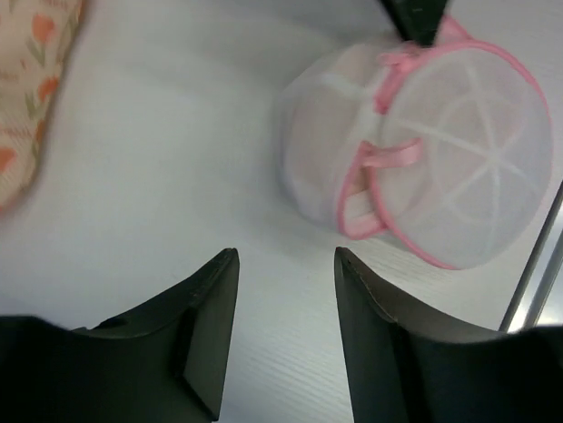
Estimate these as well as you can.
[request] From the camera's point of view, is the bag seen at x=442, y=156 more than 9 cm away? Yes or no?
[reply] Yes
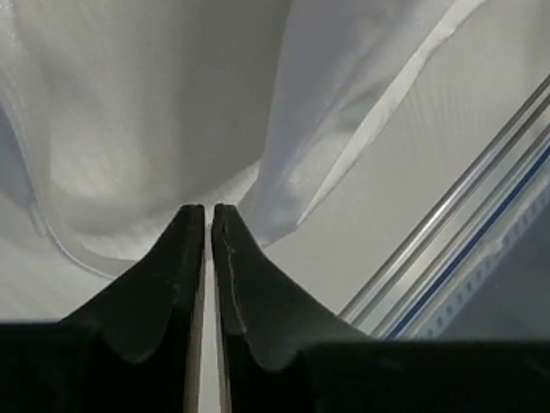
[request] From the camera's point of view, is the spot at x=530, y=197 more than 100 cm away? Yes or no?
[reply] No
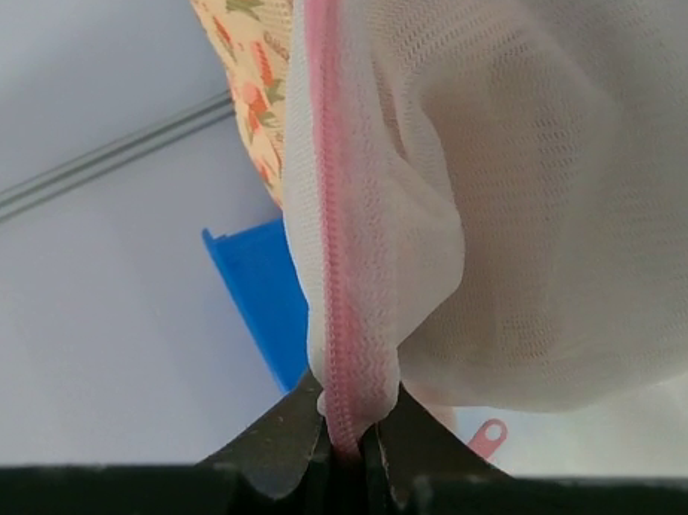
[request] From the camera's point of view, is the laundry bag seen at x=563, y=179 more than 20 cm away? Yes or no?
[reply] No
